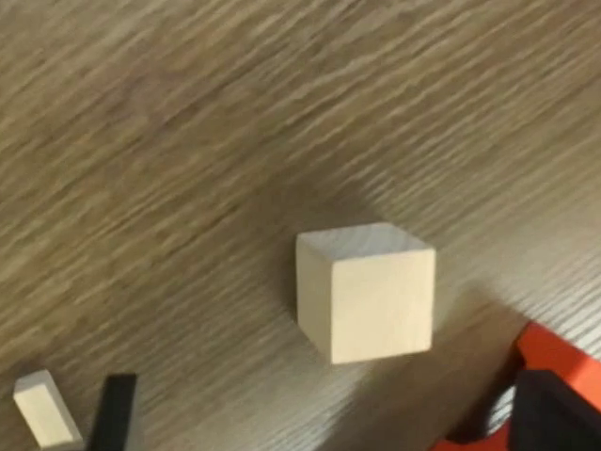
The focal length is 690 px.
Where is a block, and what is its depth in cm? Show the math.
Pixel: (363, 264)
Edges: (297, 295), (433, 290)
Apparent size = sqrt((433 - 297)**2 + (295 - 290)**2) = 136 px
Real size ~ 3.8 cm
Depth = focal length * real size / apparent size = 690 * 3.8 / 136 = 19.3 cm
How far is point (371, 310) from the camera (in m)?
0.182
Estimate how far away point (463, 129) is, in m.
0.198
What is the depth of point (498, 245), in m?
0.214
